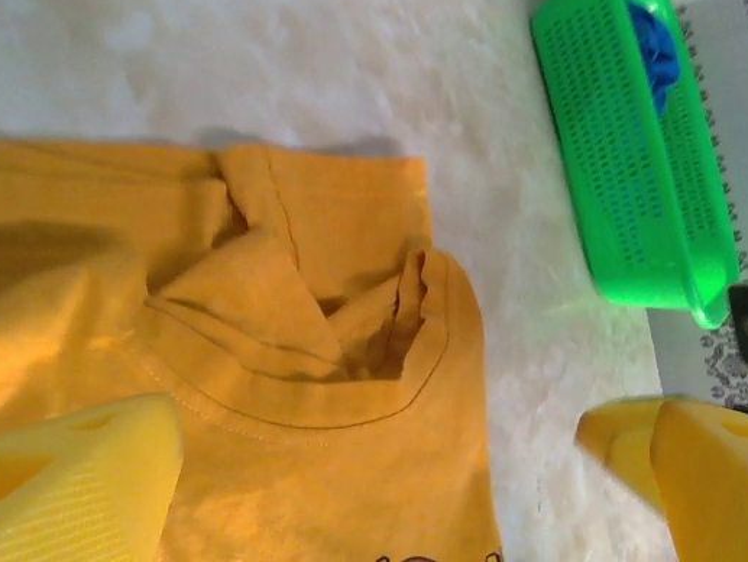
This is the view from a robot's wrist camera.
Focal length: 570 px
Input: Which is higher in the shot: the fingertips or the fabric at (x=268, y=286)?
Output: The fabric at (x=268, y=286).
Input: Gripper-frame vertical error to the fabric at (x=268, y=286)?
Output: Down 5.2 cm.
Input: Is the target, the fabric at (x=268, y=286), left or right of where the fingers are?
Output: Left.
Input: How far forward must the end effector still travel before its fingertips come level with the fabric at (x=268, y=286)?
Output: 12.4 cm.
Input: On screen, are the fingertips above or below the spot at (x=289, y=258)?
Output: Below.
